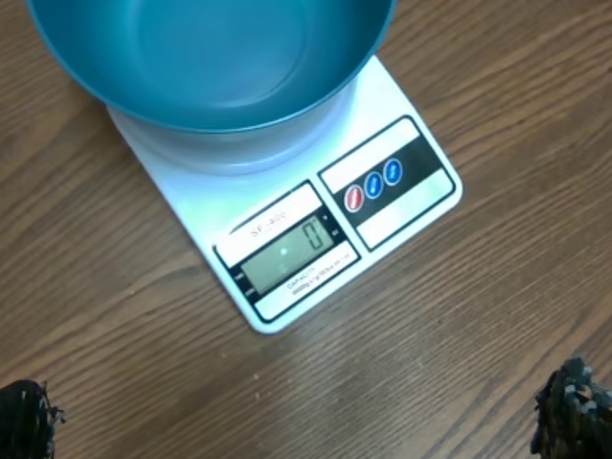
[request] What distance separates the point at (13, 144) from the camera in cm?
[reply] About 30.6 centimetres
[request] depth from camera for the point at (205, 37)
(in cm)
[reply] About 28.2 centimetres
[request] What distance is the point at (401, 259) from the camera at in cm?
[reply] About 31.5 centimetres
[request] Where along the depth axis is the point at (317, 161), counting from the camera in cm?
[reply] About 29.7 centimetres
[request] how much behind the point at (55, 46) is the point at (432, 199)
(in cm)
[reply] About 9.4 centimetres
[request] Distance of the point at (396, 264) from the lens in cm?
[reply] About 31.5 centimetres
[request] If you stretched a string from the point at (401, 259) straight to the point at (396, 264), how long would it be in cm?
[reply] About 0.4 centimetres
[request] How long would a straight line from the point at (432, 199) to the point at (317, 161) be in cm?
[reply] About 7.3 centimetres
